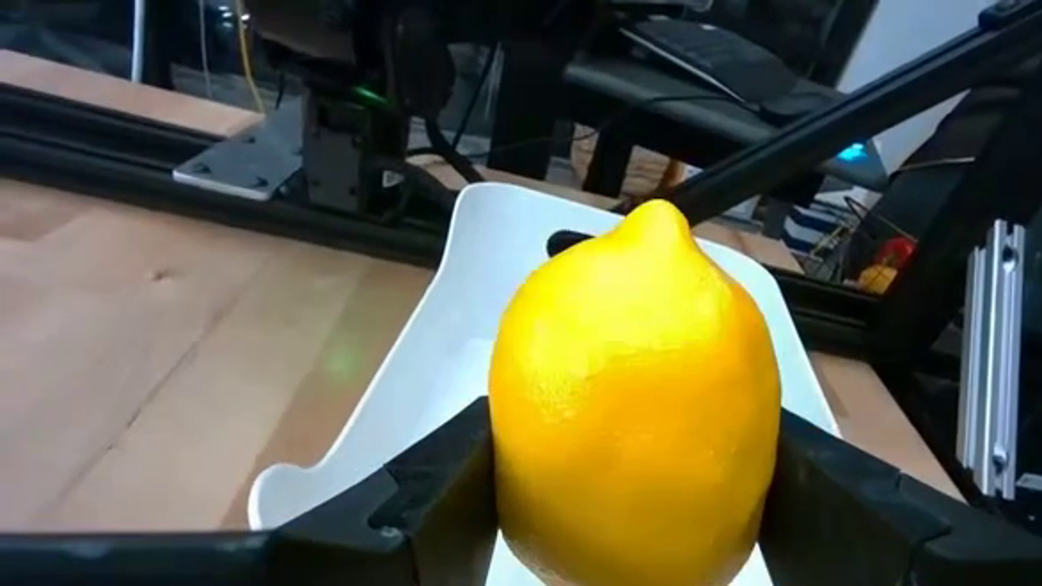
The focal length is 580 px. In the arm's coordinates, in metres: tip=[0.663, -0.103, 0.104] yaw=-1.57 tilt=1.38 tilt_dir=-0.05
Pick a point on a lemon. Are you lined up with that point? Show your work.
Lemon: at (636, 388)
Going straight down, the gripper lands at: (626, 426)
Error right in the picture ≈ -0.007 m
Error up in the picture ≈ -0.020 m, ignoring height (the point only appears above the landing spot because of the viewpoint)
Picture right, in the arm's axes = (cos(yaw), sin(yaw)) = (cos(-1.57), sin(-1.57)) = (0.001, -1.000)
Picture up, in the arm's axes = (-sin(yaw), cos(yaw)) = (1.000, 0.001)
Move = error right * picture right + error up * picture up = -0.007 * (0.001, -1.000) + (-0.020) * (1.000, 0.001) = (-0.020, 0.007) m
Goal = tip + move = (0.663, -0.103) + (-0.020, 0.007) = (0.643, -0.096) m
Length of the move = sqrt((-0.020)^2 + 0.007^2) = 0.021 m
Lined up (within 0.02 m)? 0.021 >= 0.02, so no
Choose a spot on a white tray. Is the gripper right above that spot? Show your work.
White tray: at (297, 489)
Going straight down, the gripper lands at: (626, 426)
Error right in the picture ≈ -0.061 m
Error up in the picture ≈ 0.000 m
Picture right, in the arm's axes = (cos(yaw), sin(yaw)) = (cos(-1.57), sin(-1.57)) = (0.001, -1.000)
Picture up, in the arm's axes = (-sin(yaw), cos(yaw)) = (1.000, 0.001)
Move = error right * picture right + error up * picture up = -0.061 * (0.001, -1.000) + 0.000 * (1.000, 0.001) = (0.000, 0.061) m
Goal = tip + move = (0.663, -0.103) + (0.000, 0.061) = (0.663, -0.042) m
Length of the move = sqrt(0.000^2 + 0.061^2) = 0.061 m
Lined up (within 0.02 m)? 0.061 >= 0.02, so no
